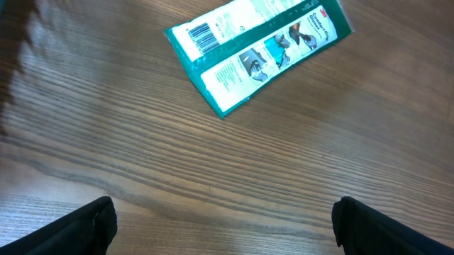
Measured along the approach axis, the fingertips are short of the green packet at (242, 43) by 27.5 cm.
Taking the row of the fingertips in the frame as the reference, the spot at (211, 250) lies below it.
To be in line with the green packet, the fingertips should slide 2.1 cm right.
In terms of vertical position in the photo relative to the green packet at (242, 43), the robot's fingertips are further down.
